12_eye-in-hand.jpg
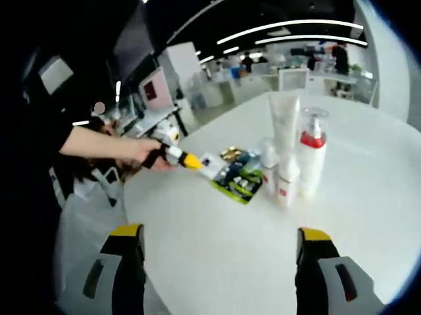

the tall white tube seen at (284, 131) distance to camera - 20.2 centimetres
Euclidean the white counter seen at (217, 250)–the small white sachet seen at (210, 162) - 25.7 centimetres
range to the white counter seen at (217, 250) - 21.1 centimetres
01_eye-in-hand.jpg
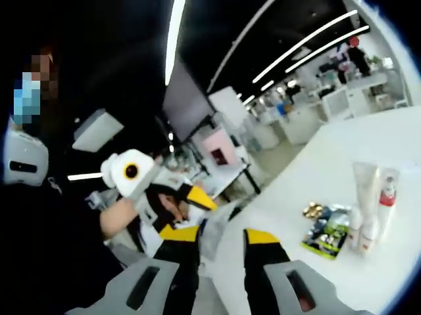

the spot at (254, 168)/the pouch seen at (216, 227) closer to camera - The pouch seen at (216, 227)
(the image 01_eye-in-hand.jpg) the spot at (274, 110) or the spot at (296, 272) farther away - The spot at (274, 110)
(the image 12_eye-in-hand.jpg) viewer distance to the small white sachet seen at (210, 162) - 41.5 centimetres
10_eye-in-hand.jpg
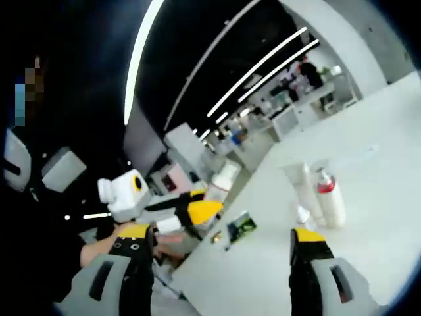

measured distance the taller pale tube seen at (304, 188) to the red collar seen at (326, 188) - 5.1 centimetres
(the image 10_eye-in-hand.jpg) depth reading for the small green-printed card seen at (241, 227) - 49.8 centimetres
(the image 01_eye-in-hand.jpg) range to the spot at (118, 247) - 65.2 centimetres
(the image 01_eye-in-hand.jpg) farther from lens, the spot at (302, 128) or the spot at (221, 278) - The spot at (302, 128)
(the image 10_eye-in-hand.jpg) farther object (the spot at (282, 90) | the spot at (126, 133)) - The spot at (282, 90)
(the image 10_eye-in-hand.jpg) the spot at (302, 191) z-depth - 24.9 centimetres
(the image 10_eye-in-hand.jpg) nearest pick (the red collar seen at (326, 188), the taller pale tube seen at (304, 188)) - The red collar
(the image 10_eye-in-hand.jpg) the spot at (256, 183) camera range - 77.2 centimetres
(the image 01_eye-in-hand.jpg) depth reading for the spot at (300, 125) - 233.8 centimetres
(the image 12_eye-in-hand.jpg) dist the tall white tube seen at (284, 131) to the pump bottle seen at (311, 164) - 6.8 centimetres
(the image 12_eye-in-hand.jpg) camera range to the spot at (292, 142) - 20.0 centimetres
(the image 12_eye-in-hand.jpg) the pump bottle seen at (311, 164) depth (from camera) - 17.9 centimetres
